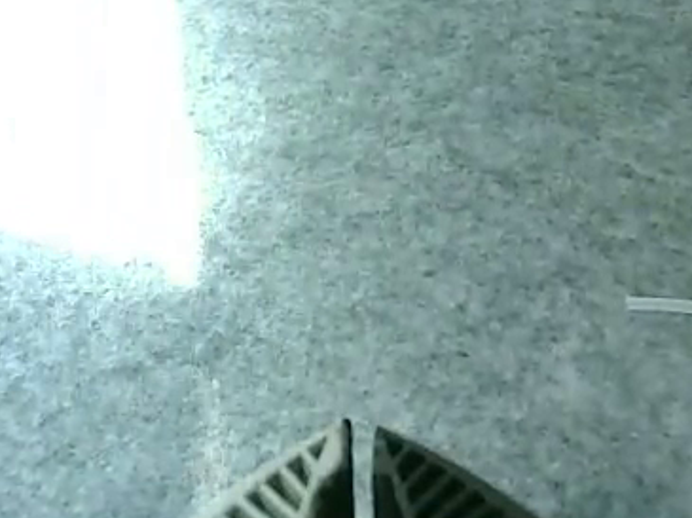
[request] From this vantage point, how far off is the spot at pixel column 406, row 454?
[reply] Approximately 5 inches.
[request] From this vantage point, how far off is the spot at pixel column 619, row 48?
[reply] Approximately 9 inches.
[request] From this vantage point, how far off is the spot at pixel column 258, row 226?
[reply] Approximately 9 inches.
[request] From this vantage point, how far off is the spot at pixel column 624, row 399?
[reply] Approximately 7 inches.
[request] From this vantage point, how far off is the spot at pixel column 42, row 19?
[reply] Approximately 11 inches.
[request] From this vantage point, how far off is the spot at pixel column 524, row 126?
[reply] Approximately 9 inches.
